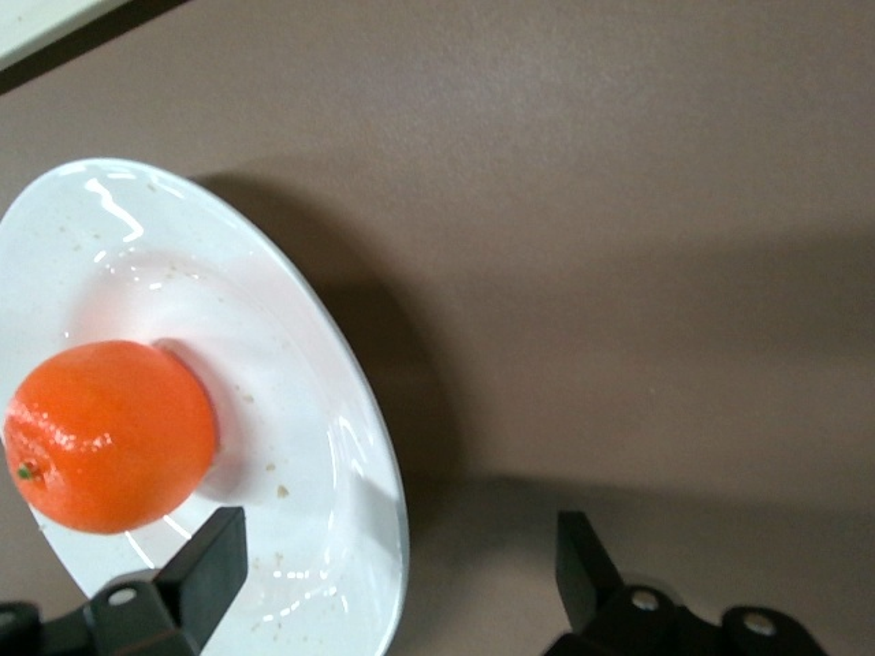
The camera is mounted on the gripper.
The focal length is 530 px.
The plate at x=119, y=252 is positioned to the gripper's left.
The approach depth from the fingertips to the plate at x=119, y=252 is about 2.0 inches.
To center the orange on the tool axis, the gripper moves 4.2 inches to the left and 0.9 inches up.
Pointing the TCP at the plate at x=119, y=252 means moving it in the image up.
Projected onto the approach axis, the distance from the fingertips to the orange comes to 1.0 inches.
